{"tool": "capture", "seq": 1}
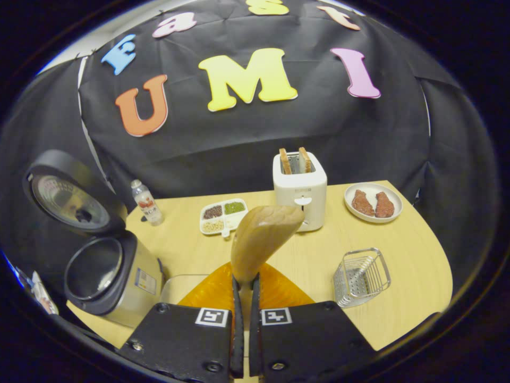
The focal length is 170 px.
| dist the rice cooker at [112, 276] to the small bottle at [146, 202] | 37.0 cm. |
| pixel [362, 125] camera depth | 56.1 cm. |
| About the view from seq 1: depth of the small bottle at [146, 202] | 48.2 cm. |
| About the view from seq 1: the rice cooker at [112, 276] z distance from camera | 15.8 cm. |
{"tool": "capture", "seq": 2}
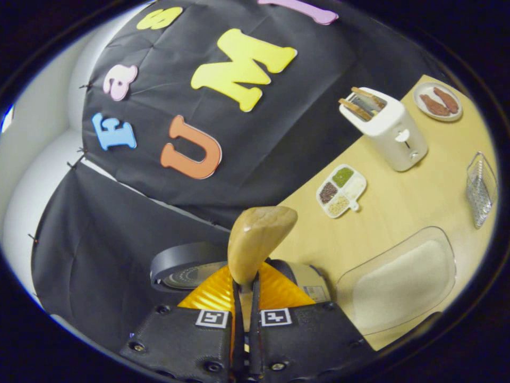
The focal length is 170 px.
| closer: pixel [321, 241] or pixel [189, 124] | Pixel [321, 241]. |
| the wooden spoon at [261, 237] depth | 8.3 cm. |
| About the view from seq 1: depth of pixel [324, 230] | 41.3 cm. |
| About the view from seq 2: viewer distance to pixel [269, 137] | 64.9 cm. |
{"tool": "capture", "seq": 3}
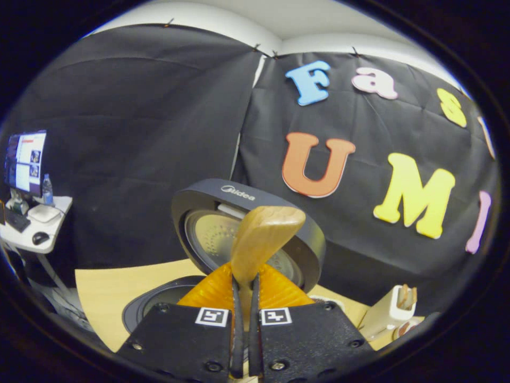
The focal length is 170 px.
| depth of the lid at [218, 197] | 14.5 cm. |
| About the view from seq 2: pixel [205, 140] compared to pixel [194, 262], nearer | Pixel [194, 262]. |
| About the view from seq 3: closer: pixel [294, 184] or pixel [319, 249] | Pixel [319, 249]. |
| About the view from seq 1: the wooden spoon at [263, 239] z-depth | 8.2 cm. |
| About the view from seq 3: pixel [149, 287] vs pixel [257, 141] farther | Pixel [257, 141]. |
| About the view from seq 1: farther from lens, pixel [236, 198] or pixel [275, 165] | Pixel [236, 198]. |
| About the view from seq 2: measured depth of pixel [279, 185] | 78.6 cm. |
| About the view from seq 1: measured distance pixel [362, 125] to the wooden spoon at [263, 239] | 74.1 cm. |
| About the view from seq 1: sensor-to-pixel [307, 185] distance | 35.2 cm. |
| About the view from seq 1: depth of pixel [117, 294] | 13.9 cm. |
